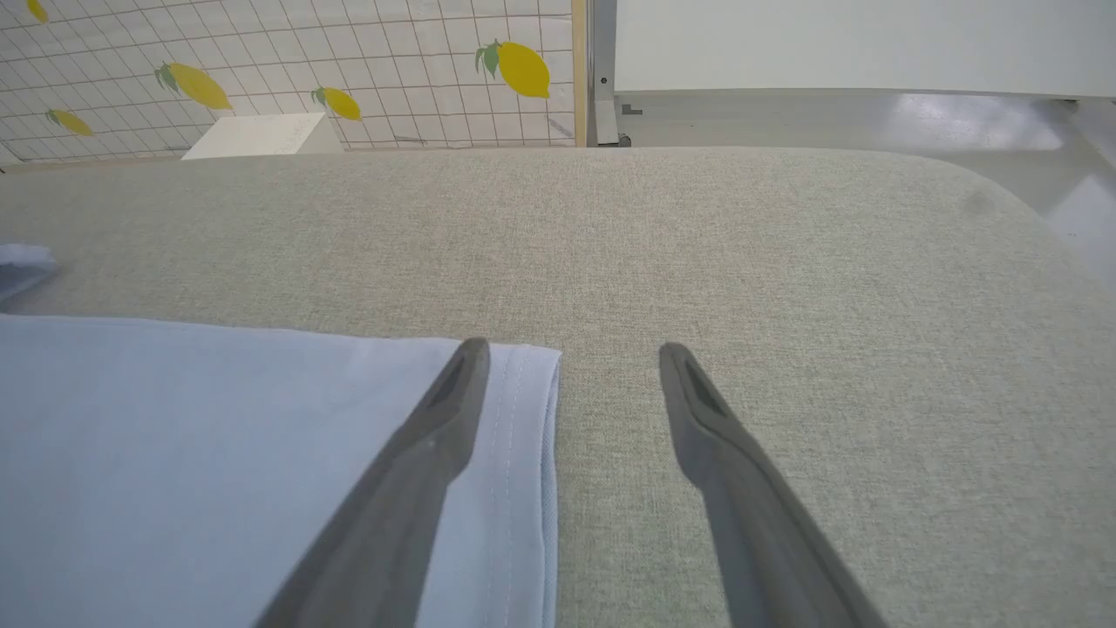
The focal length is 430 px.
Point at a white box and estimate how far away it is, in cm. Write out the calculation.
Pixel: (262, 135)
Endpoints: (200, 138), (334, 131)
Size in the image = sqrt((334 - 200)^2 + (138 - 131)^2) = 134 px
Real size: about 24.0 cm
Distance from the camera = focal length * real size / size in the image = 430 * 24.0 / 134 = 77.0 cm
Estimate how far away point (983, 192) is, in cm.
26.3
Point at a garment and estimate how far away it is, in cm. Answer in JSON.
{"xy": [217, 453], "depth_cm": 16.6}
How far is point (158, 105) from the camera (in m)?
0.784
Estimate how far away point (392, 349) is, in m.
0.192
